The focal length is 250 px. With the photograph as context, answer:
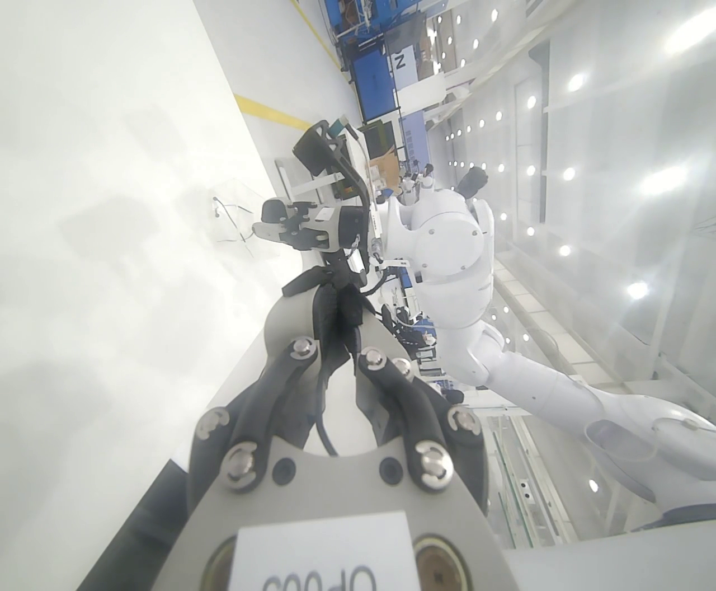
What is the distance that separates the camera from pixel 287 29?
267.9cm

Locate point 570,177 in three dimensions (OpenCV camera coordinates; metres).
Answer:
(4.711, -2.416, 5.201)

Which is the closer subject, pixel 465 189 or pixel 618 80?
pixel 465 189

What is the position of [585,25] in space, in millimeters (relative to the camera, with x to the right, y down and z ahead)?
(4322, -4805, 4467)

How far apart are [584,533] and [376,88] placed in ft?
32.72

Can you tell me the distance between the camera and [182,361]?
10.39 inches

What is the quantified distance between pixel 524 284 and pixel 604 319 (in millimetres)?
1808

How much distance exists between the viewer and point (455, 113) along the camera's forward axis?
6.74 meters

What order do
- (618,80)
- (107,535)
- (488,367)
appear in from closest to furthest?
(107,535) → (488,367) → (618,80)

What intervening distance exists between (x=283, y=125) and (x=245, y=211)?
2167 millimetres

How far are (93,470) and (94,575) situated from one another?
6.7cm

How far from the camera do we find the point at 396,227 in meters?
0.29

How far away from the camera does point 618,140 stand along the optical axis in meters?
4.38

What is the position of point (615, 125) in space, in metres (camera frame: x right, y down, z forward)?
(4.750, -2.956, 4.375)

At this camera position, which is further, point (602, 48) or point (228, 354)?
point (602, 48)

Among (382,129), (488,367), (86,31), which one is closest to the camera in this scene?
(86,31)

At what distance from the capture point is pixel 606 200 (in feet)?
15.47

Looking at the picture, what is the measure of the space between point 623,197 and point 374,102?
16.932 feet

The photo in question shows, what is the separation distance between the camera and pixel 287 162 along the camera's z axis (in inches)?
80.68

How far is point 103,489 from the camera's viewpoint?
7.38 inches

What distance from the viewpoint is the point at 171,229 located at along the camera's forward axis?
282mm

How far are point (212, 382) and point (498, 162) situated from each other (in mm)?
8208

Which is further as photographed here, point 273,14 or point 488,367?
point 273,14
